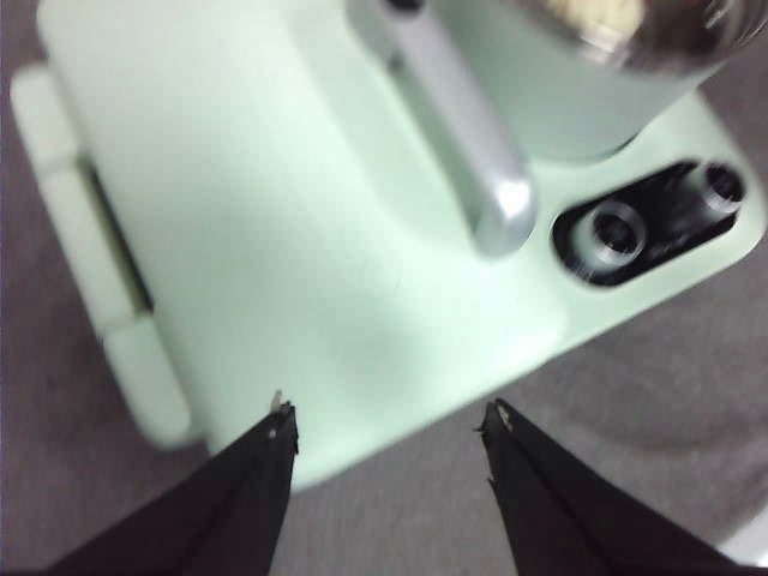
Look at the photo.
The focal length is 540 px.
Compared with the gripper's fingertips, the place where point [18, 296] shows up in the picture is higher.
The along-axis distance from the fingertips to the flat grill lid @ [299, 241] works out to 11.8 cm.
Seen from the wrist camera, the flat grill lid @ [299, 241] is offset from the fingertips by 4.1 cm left.
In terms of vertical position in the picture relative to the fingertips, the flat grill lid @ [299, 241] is further up.
